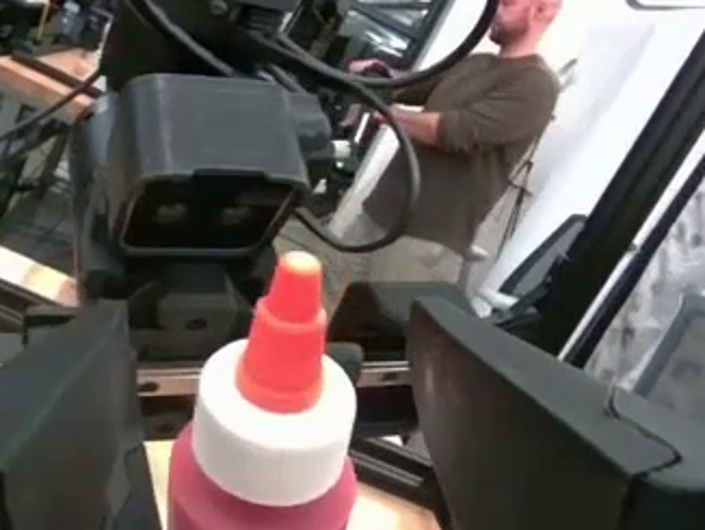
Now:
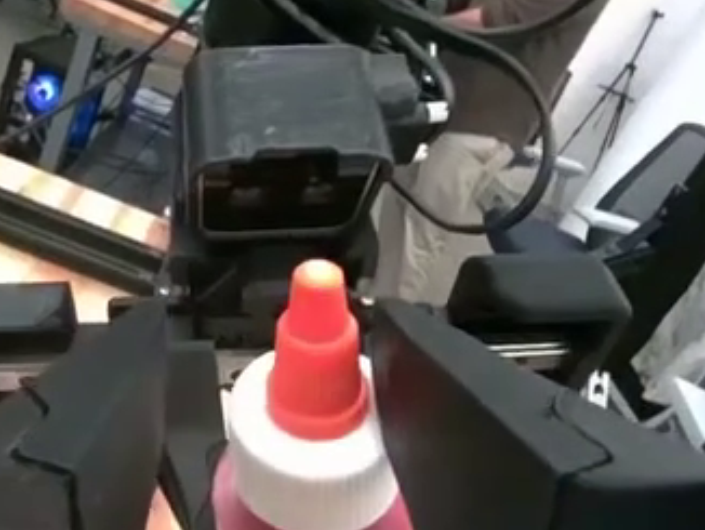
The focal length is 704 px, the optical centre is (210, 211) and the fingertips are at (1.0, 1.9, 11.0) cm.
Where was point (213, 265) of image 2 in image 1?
[128, 280]
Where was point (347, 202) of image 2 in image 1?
[258, 225]
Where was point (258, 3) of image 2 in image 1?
[157, 35]
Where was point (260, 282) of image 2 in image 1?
[178, 294]
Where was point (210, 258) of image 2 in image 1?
[127, 274]
